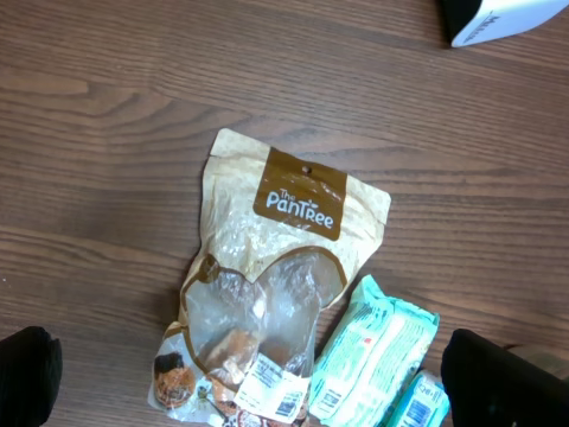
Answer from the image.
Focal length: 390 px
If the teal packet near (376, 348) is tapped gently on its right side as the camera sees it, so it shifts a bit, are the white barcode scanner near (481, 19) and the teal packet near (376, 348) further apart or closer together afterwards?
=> further apart
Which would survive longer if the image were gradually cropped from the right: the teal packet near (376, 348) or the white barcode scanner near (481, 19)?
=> the teal packet
